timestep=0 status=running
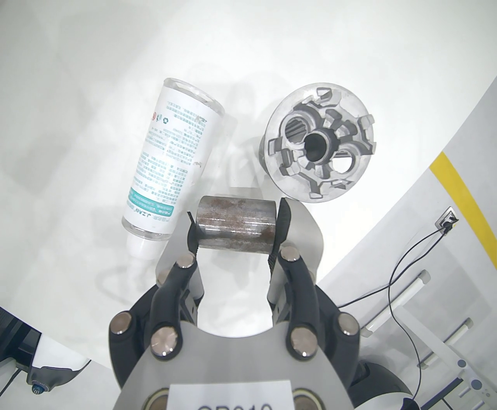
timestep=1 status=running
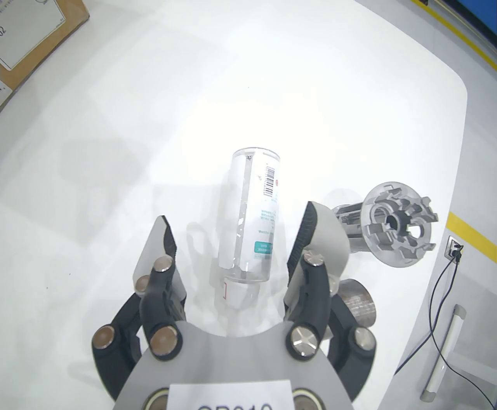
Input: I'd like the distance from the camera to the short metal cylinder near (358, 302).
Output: 0.133 metres
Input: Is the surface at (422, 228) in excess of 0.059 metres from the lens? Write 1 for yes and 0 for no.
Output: 1
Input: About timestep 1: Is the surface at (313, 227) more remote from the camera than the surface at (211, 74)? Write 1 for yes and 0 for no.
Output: 0
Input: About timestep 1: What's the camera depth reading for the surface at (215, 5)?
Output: 0.192 metres
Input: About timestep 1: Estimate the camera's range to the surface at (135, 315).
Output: 0.075 metres
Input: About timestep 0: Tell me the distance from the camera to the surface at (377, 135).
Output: 0.146 metres
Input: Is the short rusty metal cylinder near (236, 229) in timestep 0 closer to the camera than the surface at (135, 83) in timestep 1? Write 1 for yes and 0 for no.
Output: 1
